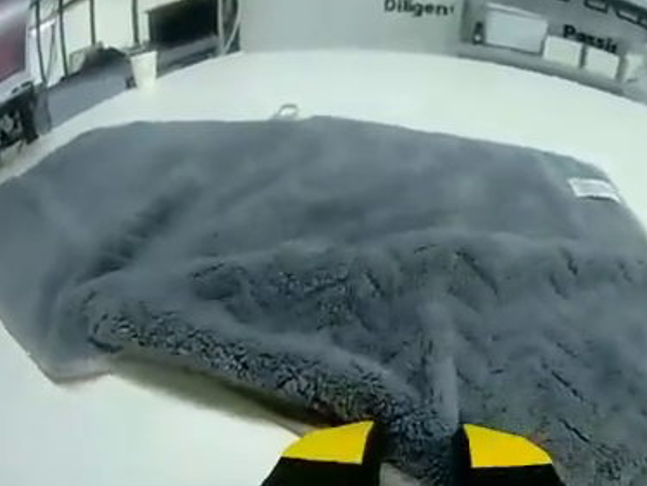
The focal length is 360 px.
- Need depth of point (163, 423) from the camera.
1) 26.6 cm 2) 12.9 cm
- 2
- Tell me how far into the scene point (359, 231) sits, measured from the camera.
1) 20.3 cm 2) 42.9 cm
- 1
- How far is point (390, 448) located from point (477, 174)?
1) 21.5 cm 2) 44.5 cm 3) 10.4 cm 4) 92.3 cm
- 1
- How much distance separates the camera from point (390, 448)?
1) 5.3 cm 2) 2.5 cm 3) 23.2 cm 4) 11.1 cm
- 4
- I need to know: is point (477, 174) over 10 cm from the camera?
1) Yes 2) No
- 1
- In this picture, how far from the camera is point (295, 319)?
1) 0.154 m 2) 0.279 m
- 1
